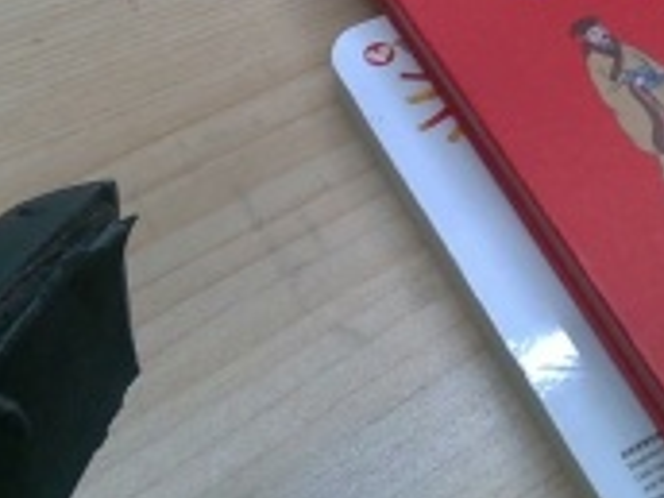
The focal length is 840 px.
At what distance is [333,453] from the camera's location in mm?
145

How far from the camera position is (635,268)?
5.38 inches

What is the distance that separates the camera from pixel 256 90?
187mm

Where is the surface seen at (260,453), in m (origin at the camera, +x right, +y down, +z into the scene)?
(-0.012, 0.034, 0.146)

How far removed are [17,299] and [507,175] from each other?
9.8 centimetres

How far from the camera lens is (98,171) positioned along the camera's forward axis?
17.7 centimetres

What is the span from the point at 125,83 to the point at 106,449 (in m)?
0.083

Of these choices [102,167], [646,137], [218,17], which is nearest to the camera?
[646,137]

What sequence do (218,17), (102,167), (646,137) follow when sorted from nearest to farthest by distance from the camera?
(646,137)
(102,167)
(218,17)

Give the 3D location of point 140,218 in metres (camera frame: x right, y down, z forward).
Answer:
(-0.038, -0.006, 0.171)

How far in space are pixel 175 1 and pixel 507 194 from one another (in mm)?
99

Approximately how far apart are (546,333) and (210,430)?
0.197 ft

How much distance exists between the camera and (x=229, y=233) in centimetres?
16.8

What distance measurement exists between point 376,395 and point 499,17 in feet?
0.258

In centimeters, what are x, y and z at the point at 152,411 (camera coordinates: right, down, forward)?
(-3.1, 2.8, 15.1)

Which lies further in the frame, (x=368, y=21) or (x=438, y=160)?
(x=368, y=21)

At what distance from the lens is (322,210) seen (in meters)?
0.170

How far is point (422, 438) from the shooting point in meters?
0.146

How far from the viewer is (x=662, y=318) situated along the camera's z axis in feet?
0.434

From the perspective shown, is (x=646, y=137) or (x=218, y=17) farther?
(x=218, y=17)

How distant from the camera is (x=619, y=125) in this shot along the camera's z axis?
0.150m

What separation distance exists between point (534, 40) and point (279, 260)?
0.066 meters
